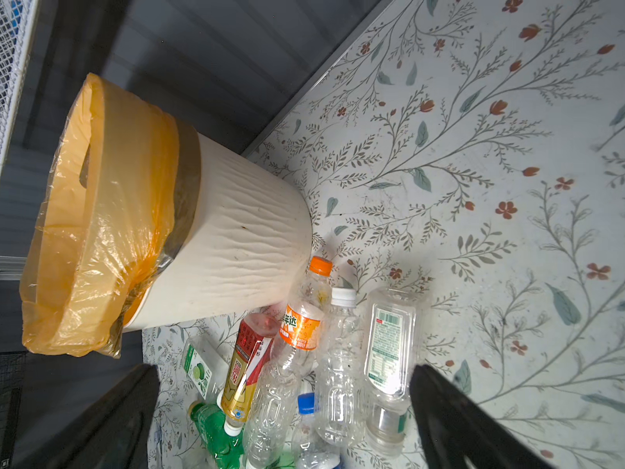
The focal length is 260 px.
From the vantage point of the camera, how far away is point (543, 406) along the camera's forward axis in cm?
25.8

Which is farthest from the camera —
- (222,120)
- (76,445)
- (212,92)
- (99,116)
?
(222,120)

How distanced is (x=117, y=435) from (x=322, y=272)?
305 millimetres

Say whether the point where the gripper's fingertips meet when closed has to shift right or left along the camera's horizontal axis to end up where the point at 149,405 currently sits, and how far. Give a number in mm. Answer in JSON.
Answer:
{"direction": "left", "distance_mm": 41}

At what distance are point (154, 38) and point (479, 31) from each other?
42.1 cm

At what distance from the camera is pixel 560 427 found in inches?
9.86

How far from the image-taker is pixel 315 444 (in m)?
0.33

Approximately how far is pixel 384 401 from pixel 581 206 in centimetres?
24.8

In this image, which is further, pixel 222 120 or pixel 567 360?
pixel 222 120

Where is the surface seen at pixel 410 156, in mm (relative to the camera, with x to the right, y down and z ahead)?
(123, -94, 351)

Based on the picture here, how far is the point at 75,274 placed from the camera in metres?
0.17

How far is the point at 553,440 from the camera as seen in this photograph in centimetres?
25.2

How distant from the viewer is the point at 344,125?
416 mm

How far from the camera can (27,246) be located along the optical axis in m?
0.60

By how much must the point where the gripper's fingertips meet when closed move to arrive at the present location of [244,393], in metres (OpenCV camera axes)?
(-0.093, 0.177, 0.300)

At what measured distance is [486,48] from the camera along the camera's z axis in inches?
12.47

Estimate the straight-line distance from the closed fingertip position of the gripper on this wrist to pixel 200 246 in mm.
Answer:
187

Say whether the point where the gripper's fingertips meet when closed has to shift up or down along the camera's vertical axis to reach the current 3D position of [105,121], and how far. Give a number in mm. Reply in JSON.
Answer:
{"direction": "up", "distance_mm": 132}

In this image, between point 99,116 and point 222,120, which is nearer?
point 99,116

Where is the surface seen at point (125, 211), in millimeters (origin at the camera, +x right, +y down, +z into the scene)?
(-141, -16, 184)

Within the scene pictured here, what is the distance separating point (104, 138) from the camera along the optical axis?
0.602 feet

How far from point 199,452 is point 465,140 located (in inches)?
27.25

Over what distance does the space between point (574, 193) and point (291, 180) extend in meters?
0.35

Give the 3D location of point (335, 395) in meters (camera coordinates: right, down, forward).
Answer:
(0.025, 0.175, 0.314)

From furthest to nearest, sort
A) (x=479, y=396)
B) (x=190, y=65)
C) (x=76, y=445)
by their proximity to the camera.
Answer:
(x=190, y=65) > (x=479, y=396) > (x=76, y=445)

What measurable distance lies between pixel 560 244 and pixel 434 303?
120 mm

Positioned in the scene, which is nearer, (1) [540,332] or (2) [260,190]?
(1) [540,332]
